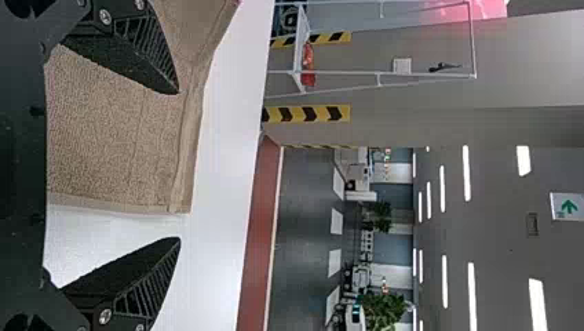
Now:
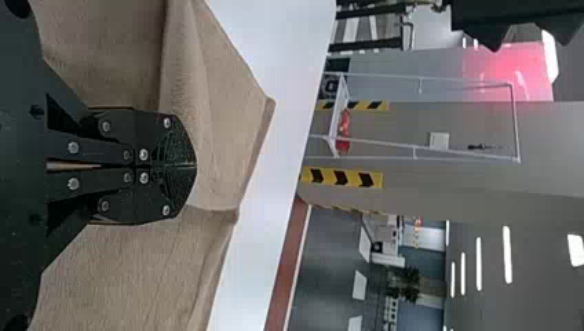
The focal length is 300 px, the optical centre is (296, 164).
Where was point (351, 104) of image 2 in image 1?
[313, 37]
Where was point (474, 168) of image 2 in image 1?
[435, 91]
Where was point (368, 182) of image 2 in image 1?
[336, 115]
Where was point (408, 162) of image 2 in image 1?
[373, 90]
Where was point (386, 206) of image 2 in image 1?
[355, 138]
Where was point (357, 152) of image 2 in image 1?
[323, 85]
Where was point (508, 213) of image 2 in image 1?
[466, 130]
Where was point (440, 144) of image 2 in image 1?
[402, 69]
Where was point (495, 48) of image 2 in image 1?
out of view
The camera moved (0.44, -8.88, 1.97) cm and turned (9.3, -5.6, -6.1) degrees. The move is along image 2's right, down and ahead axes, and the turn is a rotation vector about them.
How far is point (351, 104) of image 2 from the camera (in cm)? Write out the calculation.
Same point in image 1: (313, 37)
Lens distortion: small
Corrected for the turn = (313, 37) rotated by (-9.3, 5.6, 6.1) degrees = (351, 94)
Parallax in y = 94 − 104 = -10 px
Pixels from centre = 94 − 164 = -70 px
Depth = (focal length × move down − pixels from centre × move ahead) ÷ parallax = (300 × (-8.88) − (-70) × 1.97) ÷ (-10) = (-2664 − (-137.9)) ÷ (-10) = -2526.1 ÷ (-10) = 252.6 cm
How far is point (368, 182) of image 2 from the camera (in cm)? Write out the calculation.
Same point in image 1: (336, 115)
Lens distortion: small
Corrected for the turn = (336, 115) rotated by (-9.3, 5.6, 6.1) degrees = (368, 170)
Parallax in y = 170 − 182 = -12 px
Pixels from centre = 170 − 164 = 6 px
Depth = (focal length × move down − pixels from centre × move ahead) ÷ parallax = (300 × (-8.88) − 6 × 1.97) ÷ (-12) = (-2664 − 11.82) ÷ (-12) = -2675.82 ÷ (-12) = 223.0 cm
